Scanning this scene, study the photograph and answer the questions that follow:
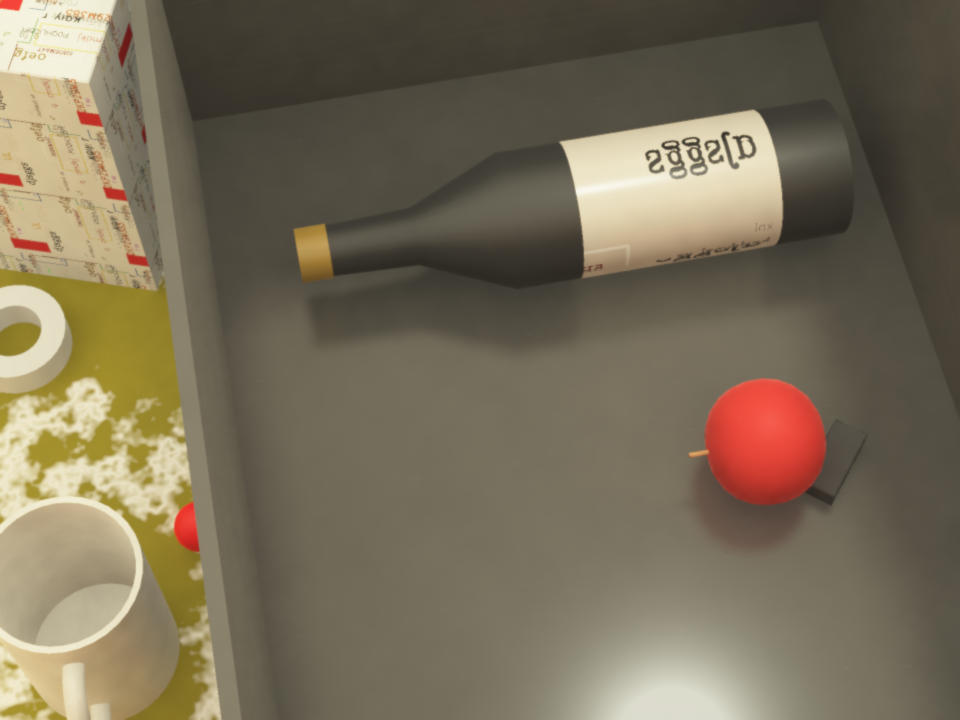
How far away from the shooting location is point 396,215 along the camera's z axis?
3.183 ft

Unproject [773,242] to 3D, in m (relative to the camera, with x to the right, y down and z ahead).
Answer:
(0.162, -0.065, 0.988)

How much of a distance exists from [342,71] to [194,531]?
29.7 cm

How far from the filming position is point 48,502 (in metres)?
0.833

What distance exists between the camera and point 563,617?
0.917 metres

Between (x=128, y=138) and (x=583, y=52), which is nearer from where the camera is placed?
(x=128, y=138)

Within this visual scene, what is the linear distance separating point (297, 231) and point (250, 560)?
0.613 feet

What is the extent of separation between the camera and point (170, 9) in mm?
974

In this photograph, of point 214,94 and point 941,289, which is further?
point 214,94

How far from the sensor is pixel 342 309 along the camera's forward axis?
1.003m

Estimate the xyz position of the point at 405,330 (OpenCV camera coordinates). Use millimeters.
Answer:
(-42, -16, 997)

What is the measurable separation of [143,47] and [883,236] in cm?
44.2

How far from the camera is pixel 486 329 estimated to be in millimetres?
996

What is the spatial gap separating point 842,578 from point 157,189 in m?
0.405

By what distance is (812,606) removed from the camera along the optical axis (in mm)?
919

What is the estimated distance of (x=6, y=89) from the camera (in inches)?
33.75
